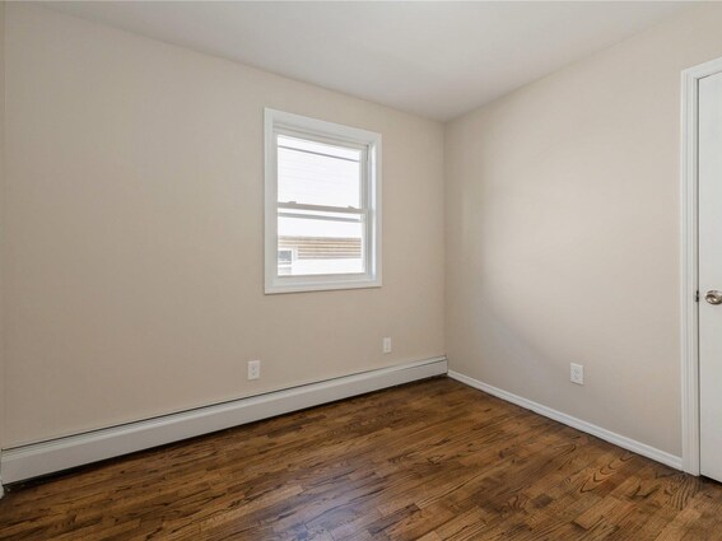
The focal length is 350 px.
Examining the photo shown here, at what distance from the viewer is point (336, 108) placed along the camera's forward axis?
112 inches

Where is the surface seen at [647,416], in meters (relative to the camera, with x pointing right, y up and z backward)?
(1.67, -0.85, -2.02)

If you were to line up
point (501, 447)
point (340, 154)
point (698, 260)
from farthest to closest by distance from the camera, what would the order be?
point (340, 154), point (501, 447), point (698, 260)

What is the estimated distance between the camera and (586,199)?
230 cm

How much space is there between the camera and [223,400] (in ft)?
7.92

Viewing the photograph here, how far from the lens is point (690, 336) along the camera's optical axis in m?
1.82

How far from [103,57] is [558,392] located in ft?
11.8

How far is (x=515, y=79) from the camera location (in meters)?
2.59

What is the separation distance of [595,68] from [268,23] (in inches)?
80.9

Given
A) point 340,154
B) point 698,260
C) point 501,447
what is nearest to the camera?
point 698,260

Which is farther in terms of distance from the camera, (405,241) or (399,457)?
(405,241)

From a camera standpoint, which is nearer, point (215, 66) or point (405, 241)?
point (215, 66)

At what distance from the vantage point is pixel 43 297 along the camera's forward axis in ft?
6.29

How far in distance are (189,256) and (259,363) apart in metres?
0.89

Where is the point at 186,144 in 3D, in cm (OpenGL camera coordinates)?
(-112, 81, -227)

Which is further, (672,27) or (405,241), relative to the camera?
(405,241)

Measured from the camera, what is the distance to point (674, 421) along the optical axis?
1.91 metres

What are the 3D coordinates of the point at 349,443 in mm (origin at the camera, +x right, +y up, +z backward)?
(-69, -1089, -2206)

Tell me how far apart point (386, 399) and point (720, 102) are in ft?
8.98

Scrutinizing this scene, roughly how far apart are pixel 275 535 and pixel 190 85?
8.36ft

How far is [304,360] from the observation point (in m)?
2.73

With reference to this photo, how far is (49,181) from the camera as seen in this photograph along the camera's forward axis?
1.92m

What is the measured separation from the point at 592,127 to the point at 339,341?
7.72ft
